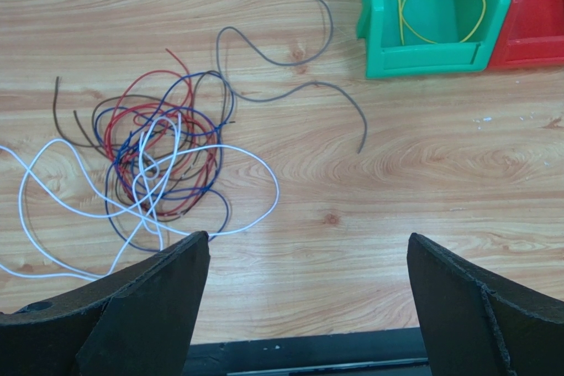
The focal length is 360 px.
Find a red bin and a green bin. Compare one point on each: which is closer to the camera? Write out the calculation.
Red bin: at (561, 41), depth ≈ 34.1 cm
Green bin: at (443, 16), depth ≈ 38.1 cm
Depths: 34.1 < 38.1
Closer: red bin
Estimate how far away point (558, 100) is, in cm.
38.5
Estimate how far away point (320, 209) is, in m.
0.37
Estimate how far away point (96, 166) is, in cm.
36.0
